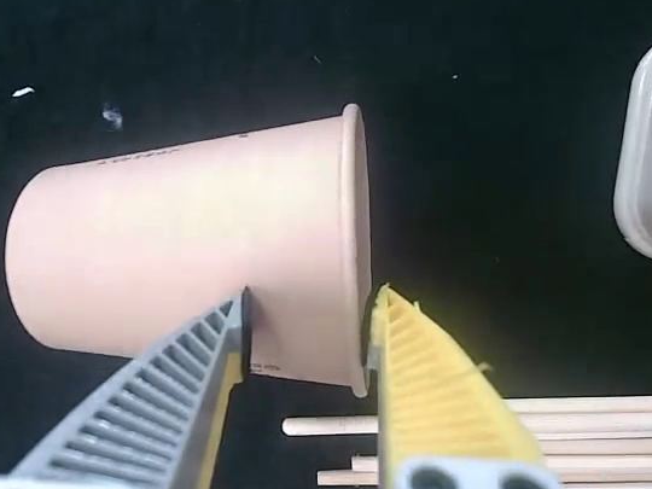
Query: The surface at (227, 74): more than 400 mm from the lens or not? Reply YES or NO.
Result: NO
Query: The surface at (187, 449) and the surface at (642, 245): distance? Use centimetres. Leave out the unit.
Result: 15.6
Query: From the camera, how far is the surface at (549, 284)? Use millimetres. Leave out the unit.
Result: 183
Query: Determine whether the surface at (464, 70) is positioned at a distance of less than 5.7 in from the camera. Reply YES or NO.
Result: NO
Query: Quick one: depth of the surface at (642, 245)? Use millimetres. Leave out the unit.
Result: 180
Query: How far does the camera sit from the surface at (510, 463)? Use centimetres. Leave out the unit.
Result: 8.3
